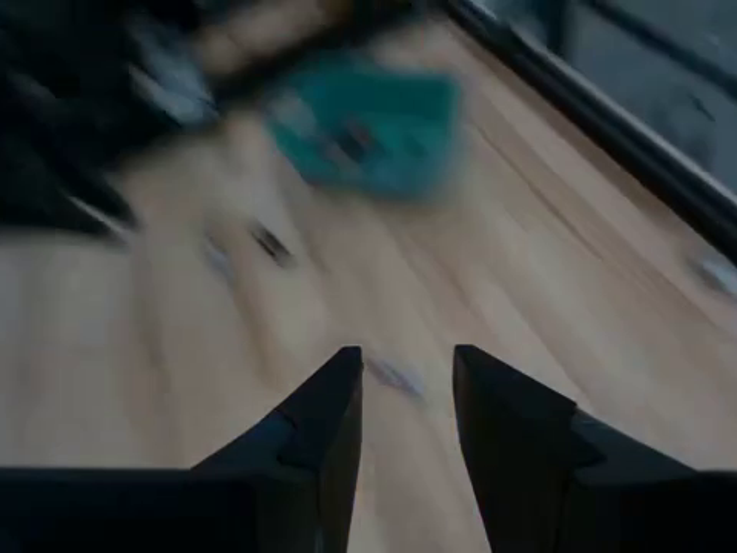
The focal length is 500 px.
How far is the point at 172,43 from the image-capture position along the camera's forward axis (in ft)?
2.004

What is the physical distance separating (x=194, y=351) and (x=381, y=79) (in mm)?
279

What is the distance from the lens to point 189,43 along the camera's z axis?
0.621 m

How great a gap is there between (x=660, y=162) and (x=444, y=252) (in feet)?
0.545

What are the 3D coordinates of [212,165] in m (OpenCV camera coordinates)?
(-0.159, -0.113, 0.505)

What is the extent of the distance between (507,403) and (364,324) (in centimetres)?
28.8

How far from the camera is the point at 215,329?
390 mm

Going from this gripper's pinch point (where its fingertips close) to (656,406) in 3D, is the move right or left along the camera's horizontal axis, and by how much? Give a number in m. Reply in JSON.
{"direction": "right", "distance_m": 0.158}

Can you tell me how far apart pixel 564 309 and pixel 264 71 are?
0.418m

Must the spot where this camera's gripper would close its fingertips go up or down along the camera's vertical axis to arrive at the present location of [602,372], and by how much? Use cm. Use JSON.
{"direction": "down", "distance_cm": 3.9}

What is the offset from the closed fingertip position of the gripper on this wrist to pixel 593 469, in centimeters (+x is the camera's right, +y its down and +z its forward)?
(1.9, 0.3, -5.2)

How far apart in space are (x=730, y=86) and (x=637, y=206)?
1.533 metres

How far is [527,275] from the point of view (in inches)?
13.96

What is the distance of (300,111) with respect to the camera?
45.5cm

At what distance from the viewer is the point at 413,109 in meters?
0.445

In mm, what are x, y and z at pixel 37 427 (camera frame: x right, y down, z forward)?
(-257, 118, 376)

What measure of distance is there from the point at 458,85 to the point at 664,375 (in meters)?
0.251

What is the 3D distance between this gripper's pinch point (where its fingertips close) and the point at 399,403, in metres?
0.225

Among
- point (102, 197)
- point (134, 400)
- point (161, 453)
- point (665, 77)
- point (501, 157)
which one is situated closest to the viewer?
point (102, 197)

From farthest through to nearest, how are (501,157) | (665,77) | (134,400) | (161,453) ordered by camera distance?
(665,77) > (501,157) > (134,400) > (161,453)

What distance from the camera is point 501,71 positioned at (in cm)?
48.1

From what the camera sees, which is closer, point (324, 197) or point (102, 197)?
point (102, 197)

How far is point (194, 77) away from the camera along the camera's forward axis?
22.12 inches

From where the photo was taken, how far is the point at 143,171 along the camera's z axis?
0.525 meters

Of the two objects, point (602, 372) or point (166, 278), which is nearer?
point (602, 372)

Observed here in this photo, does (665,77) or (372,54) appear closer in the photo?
(372,54)

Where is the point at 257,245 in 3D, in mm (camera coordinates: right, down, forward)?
(-97, -27, 430)
